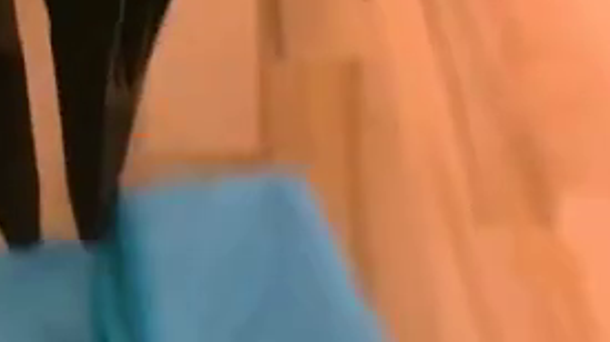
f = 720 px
camera distance pixel (240, 96) minus pixel (551, 278) ... 4.1cm
camera distance pixel (227, 61) minus pixel (63, 312) ... 8.2cm
the towel at (245, 327) distance to camera ... 20.5cm
camera depth of pixel (61, 240) ... 21.8cm
estimated depth of pixel (69, 238) ... 21.9cm
Distance (the towel at (245, 327), pixel (240, 96)) ... 9.8cm
